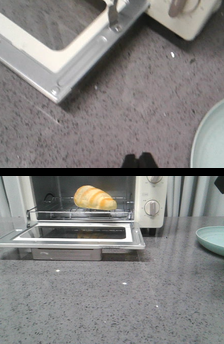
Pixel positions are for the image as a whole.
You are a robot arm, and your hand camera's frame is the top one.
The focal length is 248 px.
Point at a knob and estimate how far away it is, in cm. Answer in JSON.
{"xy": [180, 1], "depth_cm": 25.1}
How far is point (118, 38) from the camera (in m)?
0.271
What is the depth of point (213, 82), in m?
0.323
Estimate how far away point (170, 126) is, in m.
0.283
